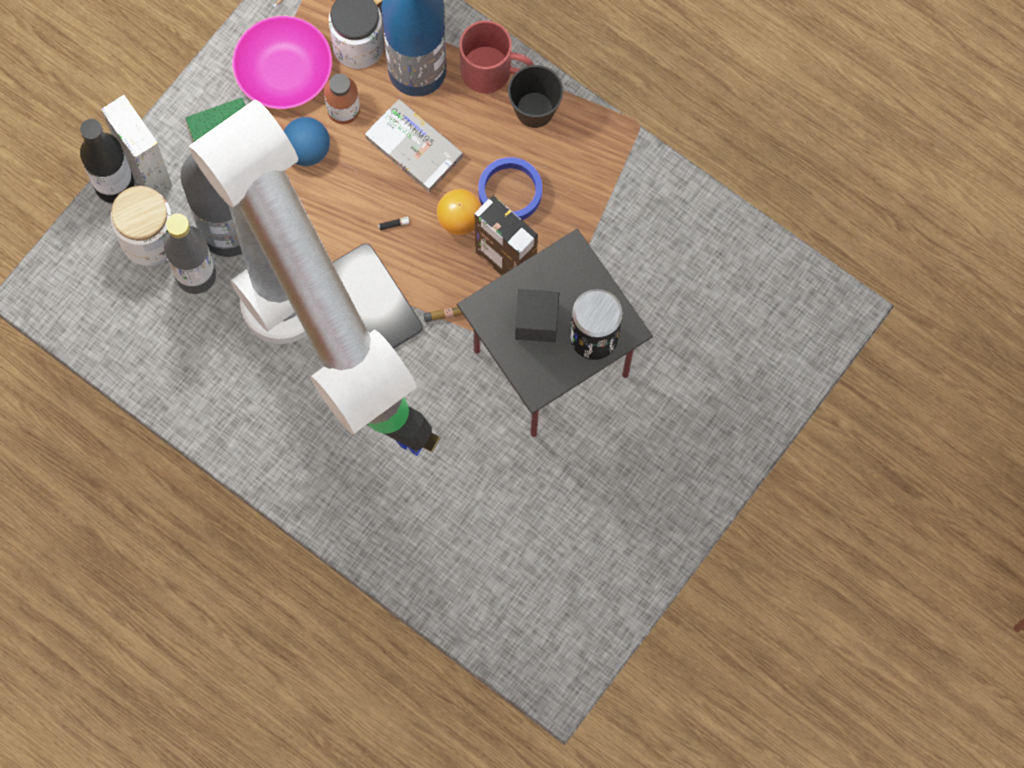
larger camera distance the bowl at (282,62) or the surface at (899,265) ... the surface at (899,265)
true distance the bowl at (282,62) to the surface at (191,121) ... 17 cm
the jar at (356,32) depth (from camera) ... 372 cm
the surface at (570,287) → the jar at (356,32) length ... 53 cm
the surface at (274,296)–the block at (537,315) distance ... 39 cm
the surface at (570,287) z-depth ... 352 cm
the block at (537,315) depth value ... 345 cm
